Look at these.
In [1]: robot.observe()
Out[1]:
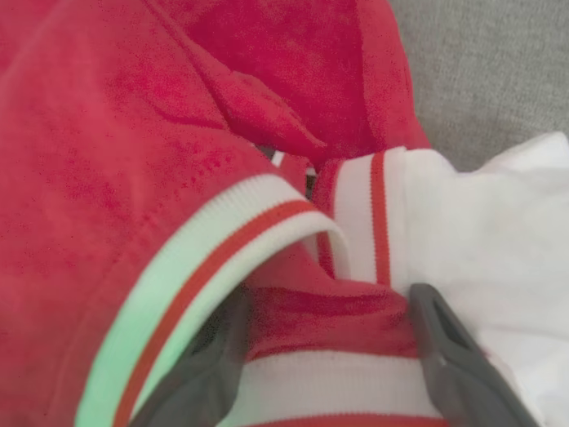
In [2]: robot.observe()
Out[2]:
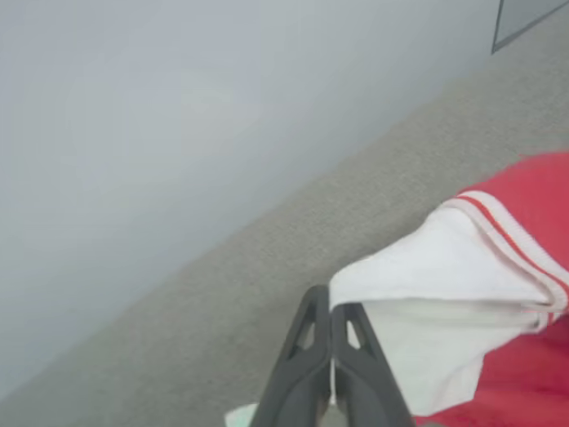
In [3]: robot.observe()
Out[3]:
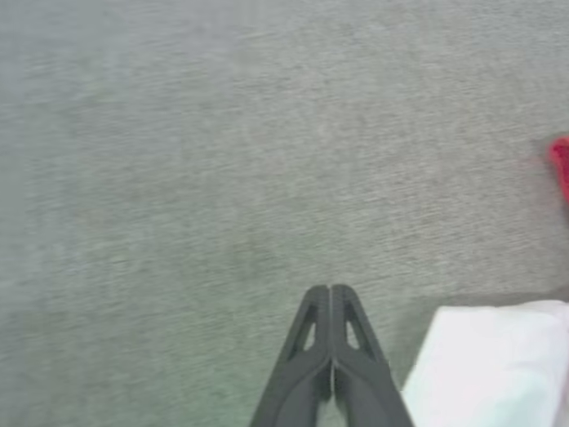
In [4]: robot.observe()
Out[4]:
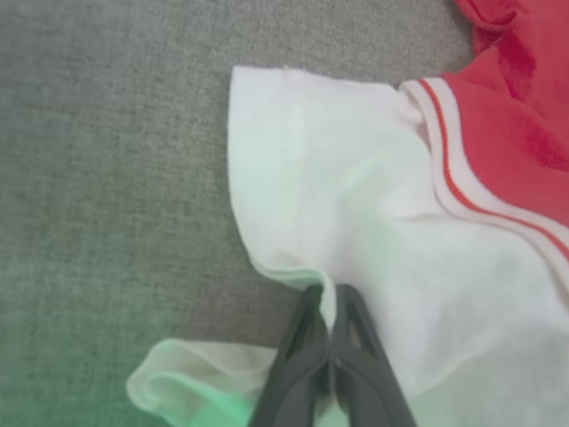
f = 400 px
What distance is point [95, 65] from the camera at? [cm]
11.2
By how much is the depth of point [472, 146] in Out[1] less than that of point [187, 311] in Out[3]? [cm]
2.2
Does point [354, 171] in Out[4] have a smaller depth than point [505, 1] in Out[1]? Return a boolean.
True
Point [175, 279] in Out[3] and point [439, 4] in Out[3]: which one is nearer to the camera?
point [175, 279] in Out[3]
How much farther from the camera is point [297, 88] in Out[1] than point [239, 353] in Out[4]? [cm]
3.0
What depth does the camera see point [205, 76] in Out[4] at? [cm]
11.9
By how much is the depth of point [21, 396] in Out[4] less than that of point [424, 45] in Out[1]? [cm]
5.4
